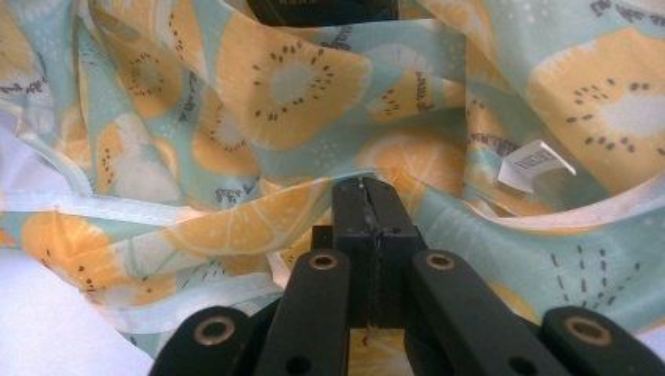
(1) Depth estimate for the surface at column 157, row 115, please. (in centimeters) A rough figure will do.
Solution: Roughly 16 centimeters
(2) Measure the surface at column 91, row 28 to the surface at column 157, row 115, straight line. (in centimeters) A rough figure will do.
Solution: Roughly 4 centimeters
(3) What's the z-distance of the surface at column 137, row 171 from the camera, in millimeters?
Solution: Roughly 114 millimeters
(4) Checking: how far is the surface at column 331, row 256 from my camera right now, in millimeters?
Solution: Roughly 72 millimeters
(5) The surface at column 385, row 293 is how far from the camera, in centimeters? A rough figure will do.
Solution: Roughly 8 centimeters
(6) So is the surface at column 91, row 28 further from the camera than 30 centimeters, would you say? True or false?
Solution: False
